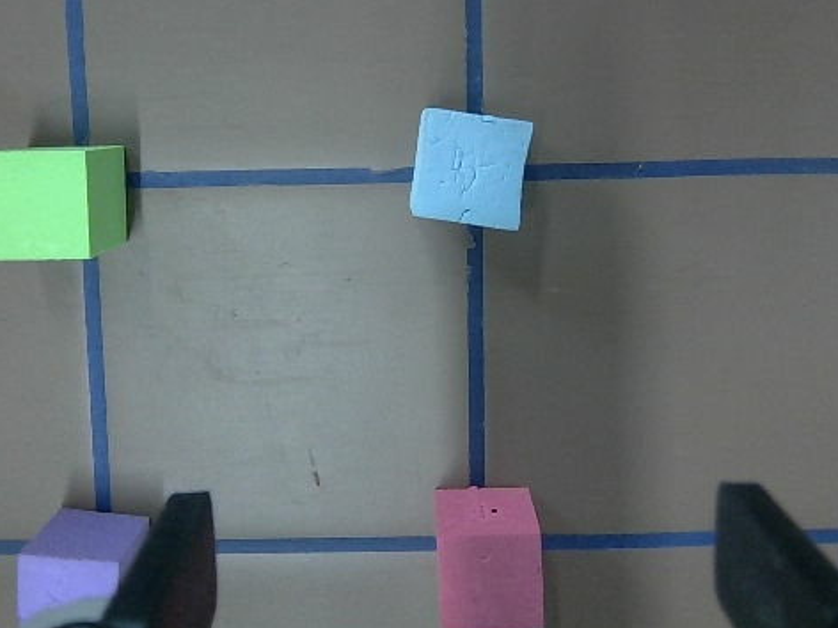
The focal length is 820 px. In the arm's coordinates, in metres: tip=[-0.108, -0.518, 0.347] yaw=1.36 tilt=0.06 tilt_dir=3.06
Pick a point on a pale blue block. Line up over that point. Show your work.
Pale blue block: pixel (471, 155)
Where the gripper would land: (424, 270)
Gap right in the image ≈ 0.025 m
Gap up in the image ≈ 0.071 m
Image right, in the arm's axes = (cos(yaw), sin(yaw)) = (cos(1.36), sin(1.36)) = (0.209, 0.978)
Image up, in the arm's axes = (-sin(yaw), cos(yaw)) = (-0.978, 0.209)
Move = gap right * image right + gap up * image up = 0.025 * (0.209, 0.978) + 0.071 * (-0.978, 0.209) = (-0.064, 0.039) m
Target = tip + move = (-0.108, -0.518) + (-0.064, 0.039) = (-0.172, -0.479) m
Distance to move = sqrt((-0.064)^2 + 0.039^2) = 0.075 m
Lined up already (within 0.02 m)? 0.075 >= 0.02, so no
